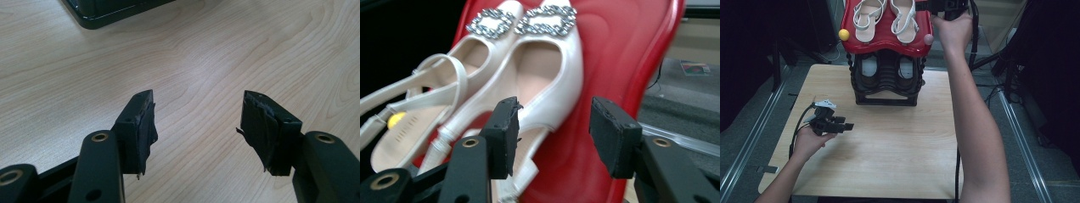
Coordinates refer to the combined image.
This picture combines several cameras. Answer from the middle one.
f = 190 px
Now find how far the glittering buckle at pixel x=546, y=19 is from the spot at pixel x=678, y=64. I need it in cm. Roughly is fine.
193cm
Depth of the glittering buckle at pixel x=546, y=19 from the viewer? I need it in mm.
179mm
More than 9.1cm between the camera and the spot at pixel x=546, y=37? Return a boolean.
true
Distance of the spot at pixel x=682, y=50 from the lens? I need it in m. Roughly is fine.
1.17m
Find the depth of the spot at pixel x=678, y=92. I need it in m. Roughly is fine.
1.43m
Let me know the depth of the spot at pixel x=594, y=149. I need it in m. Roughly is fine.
0.17m
